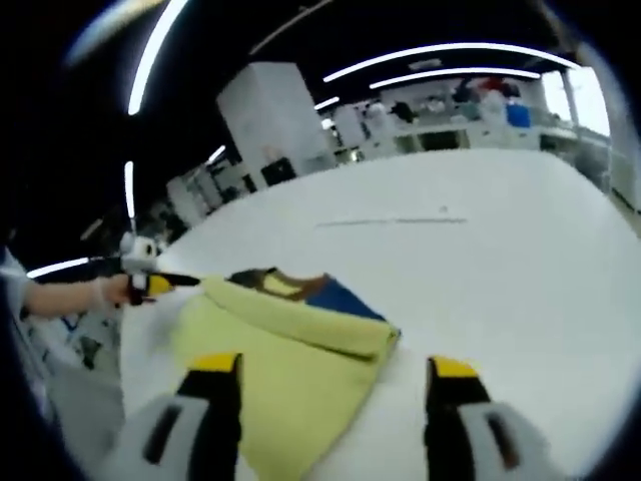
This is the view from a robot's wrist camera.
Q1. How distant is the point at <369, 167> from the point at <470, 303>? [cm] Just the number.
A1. 75

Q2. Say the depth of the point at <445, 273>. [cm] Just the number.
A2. 21

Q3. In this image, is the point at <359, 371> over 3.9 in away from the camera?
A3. Yep.

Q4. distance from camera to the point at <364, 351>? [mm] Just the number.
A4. 160

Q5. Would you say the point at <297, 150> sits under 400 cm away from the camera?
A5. Yep.

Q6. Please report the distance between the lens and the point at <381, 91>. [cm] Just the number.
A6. 454

